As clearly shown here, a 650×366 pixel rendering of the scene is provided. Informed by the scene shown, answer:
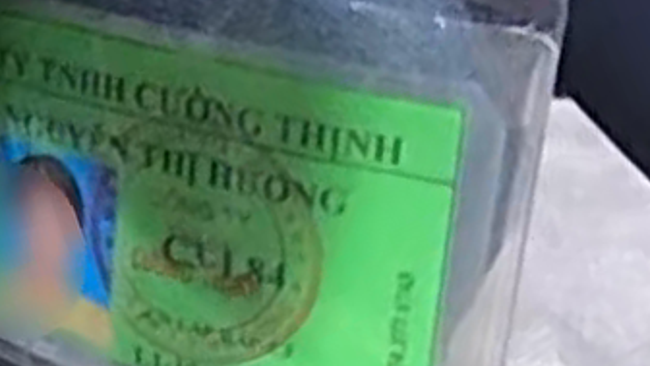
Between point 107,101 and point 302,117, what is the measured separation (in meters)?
0.030

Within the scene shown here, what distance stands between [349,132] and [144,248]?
0.037 m

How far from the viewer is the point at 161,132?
0.190m

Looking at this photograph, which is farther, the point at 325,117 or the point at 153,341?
the point at 153,341

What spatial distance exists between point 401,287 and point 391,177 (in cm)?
1.6

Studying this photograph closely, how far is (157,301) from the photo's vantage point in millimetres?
198

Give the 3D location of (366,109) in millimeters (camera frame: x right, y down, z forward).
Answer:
(5, -10, 178)

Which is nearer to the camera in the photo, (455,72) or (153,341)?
(455,72)

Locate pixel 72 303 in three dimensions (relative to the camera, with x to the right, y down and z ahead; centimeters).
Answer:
(-3.9, 1.9, 20.6)

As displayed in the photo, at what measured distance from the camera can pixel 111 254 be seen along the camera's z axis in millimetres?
199

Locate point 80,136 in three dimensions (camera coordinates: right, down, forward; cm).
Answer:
(-3.6, -0.7, 19.6)

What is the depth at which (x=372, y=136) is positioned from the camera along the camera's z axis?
0.585ft

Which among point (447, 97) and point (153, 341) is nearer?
point (447, 97)

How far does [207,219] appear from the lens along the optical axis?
190 millimetres

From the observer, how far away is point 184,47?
0.606ft

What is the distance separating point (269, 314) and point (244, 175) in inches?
0.82

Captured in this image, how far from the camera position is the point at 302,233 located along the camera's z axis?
186mm

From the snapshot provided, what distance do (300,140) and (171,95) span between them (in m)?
0.020

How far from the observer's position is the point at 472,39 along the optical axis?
171 mm

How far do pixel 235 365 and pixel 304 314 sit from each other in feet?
0.049

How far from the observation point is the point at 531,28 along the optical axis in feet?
0.552
